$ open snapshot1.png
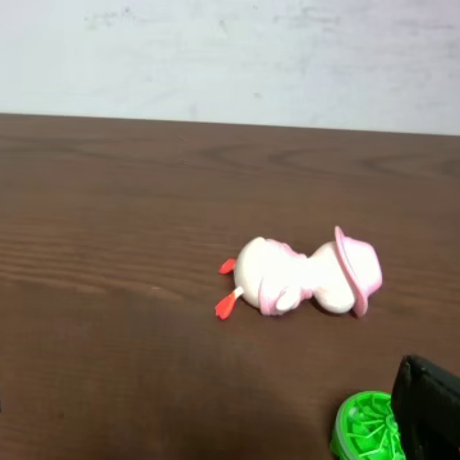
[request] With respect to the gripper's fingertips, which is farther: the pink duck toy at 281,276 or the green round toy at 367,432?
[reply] The pink duck toy.
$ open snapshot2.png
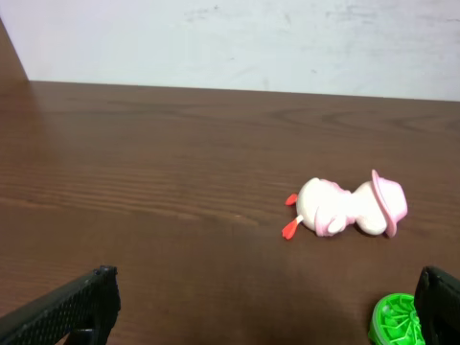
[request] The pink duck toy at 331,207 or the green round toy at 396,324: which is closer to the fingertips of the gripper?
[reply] The green round toy.
